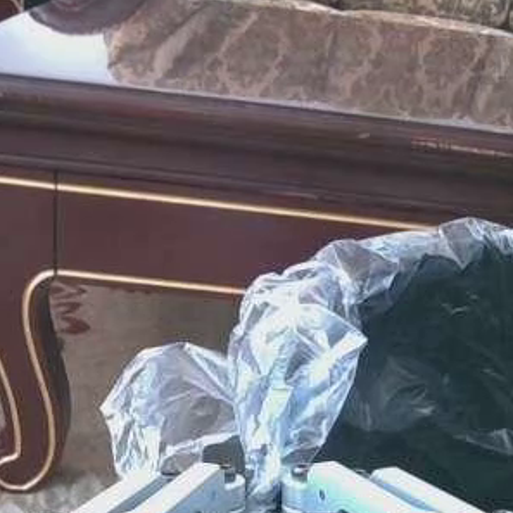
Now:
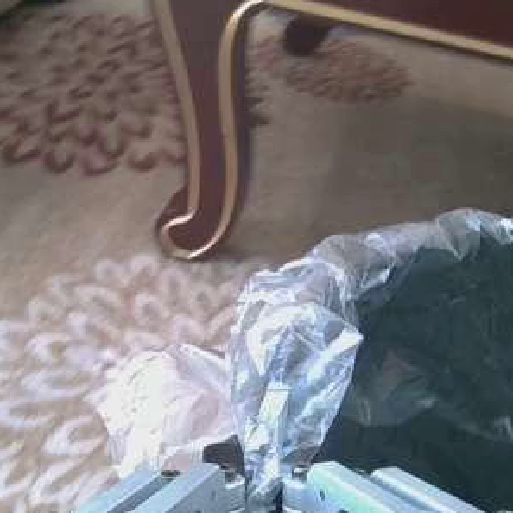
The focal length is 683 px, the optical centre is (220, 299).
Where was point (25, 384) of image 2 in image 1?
out of view
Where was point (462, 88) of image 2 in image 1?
hidden
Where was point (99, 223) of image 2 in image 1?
out of view
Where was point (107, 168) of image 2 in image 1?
out of view
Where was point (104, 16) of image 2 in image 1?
out of view
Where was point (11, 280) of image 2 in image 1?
out of view
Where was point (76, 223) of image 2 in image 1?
out of view
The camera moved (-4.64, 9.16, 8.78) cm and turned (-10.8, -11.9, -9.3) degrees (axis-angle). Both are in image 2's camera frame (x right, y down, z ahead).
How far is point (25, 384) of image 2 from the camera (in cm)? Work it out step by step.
Same point in image 1: out of view, so can't triangulate
Depth by eye ~ 63.8 cm
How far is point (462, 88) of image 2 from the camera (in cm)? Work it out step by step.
Same point in image 1: hidden, so can't triangulate
Depth by eye ~ 124.7 cm
